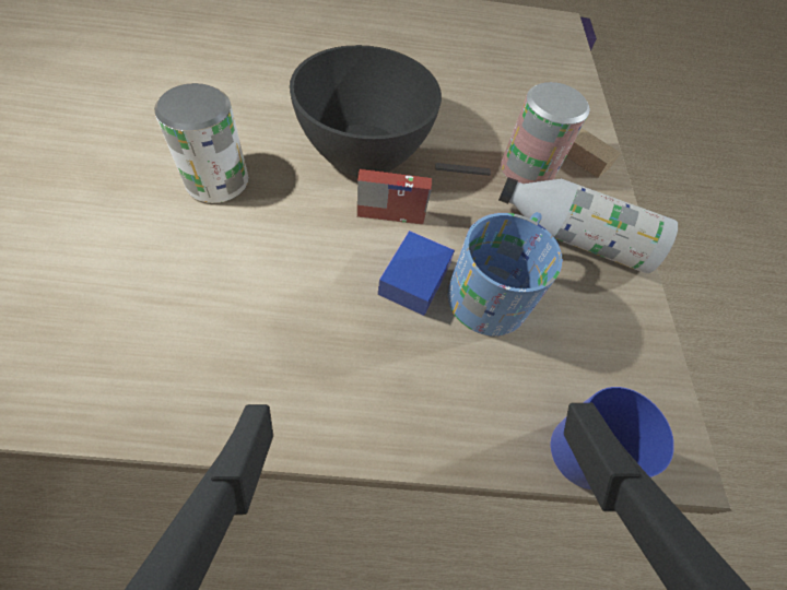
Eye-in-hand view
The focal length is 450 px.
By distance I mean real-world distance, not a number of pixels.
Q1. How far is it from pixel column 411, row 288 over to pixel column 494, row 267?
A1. about 0.115m

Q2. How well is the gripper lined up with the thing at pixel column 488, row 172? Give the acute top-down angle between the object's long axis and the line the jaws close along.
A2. about 3°

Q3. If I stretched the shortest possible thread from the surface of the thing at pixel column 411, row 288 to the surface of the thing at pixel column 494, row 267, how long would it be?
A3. about 0.009m

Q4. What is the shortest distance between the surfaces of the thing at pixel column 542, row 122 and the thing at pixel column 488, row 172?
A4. about 0.015m

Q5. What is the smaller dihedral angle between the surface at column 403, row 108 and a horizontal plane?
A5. about 63°

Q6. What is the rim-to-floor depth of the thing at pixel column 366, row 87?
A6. about 0.088m

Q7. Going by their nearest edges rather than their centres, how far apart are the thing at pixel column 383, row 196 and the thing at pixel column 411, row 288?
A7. about 0.037m

